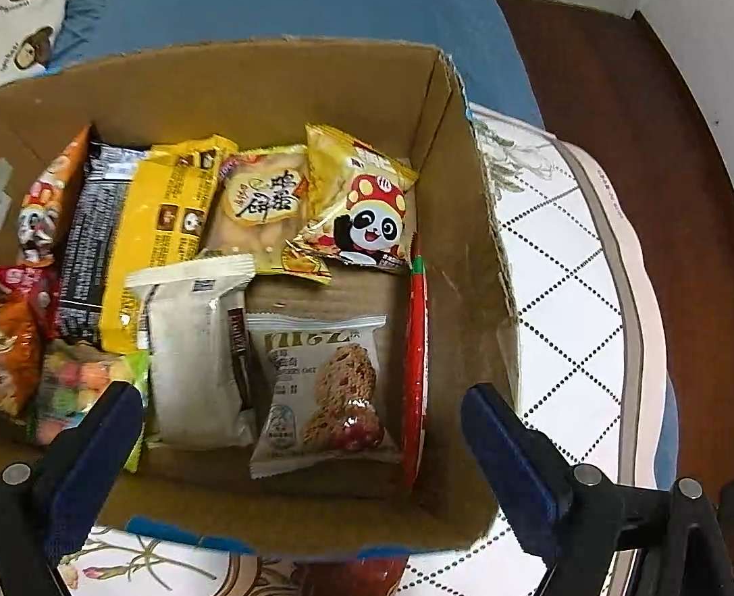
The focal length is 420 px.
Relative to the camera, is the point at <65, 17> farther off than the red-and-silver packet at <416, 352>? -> yes
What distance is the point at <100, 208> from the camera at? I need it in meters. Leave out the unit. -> 0.247
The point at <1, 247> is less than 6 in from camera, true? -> no
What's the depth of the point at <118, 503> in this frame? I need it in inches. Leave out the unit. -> 6.1
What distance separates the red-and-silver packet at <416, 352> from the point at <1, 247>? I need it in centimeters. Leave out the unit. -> 34.2
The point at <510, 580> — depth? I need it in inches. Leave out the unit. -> 9.1
